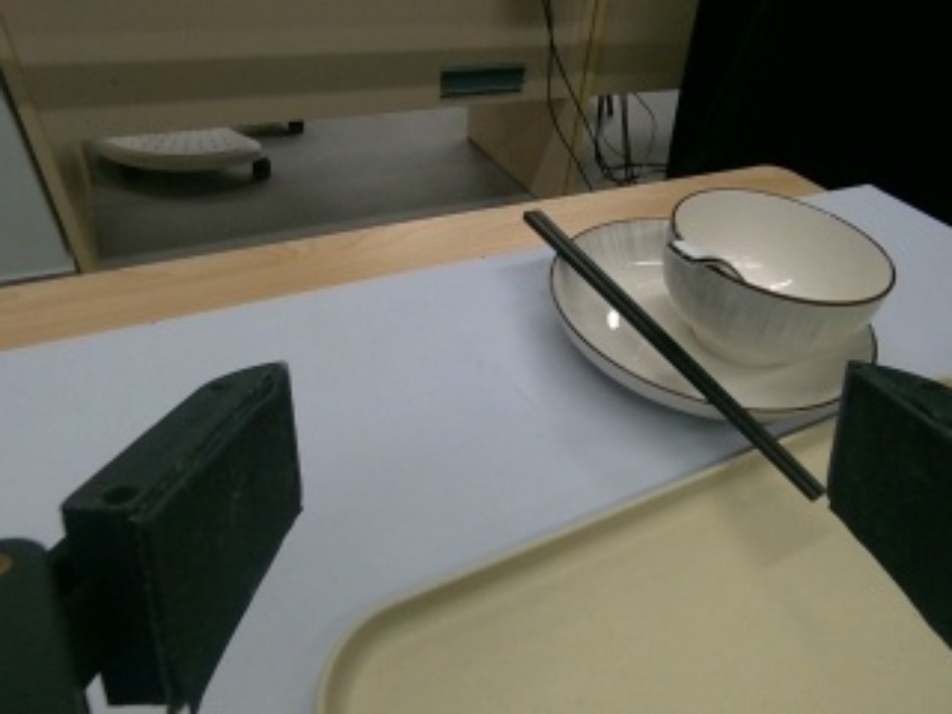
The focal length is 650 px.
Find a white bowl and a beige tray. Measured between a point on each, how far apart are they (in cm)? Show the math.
White bowl: pixel (774, 304), depth ≈ 29.5 cm
Beige tray: pixel (703, 602), depth ≈ 24.8 cm
Offset in the image plane ≈ 12.8 cm
Depth offset = 29.5 − 24.8 = 4.7 cm
Straight-line distance = √(offset in the image plane² + depth offset²) = √(12.8² + 4.7²) = 13.6 cm
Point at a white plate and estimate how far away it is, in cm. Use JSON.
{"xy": [783, 391], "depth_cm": 34.0}
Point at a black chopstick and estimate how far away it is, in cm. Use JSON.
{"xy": [563, 245], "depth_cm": 37.5}
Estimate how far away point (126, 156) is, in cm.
164.3
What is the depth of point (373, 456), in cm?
29.3
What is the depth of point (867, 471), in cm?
8.6
